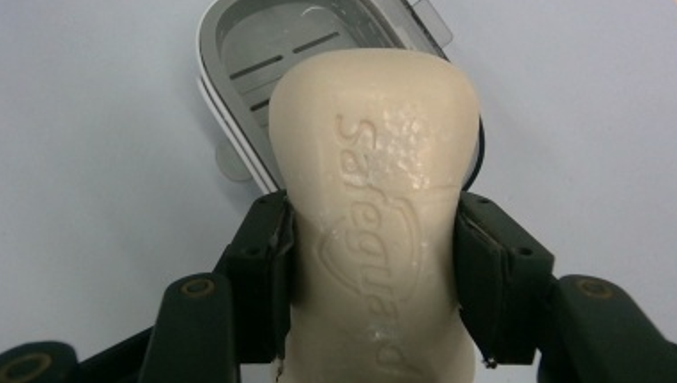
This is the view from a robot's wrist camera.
Operator: depth from camera for the soap bar at (375, 218)
Give it in centimetres.
Robot: Approximately 8.0 centimetres
Operator: what depth is the soap dish at (228, 66) at
Give it in centimetres.
Robot: Approximately 16.1 centimetres
Operator: If I'm looking through this camera, how far away is the spot at pixel (184, 209) (centimetres)?
Robot: Approximately 19.1 centimetres
Operator: camera to the spot at pixel (134, 319) distance pls
Give it in centimetres.
Robot: Approximately 18.2 centimetres
Operator: What's the camera's distance to the spot at pixel (576, 202) (centimetres)?
Robot: Approximately 20.2 centimetres
Operator: Which is farther out, the spot at pixel (437, 223) or the spot at pixel (141, 285)?
Robot: The spot at pixel (141, 285)
Operator: camera to the spot at pixel (205, 61) distance pls
Give it in centimetres.
Robot: Approximately 14.8 centimetres
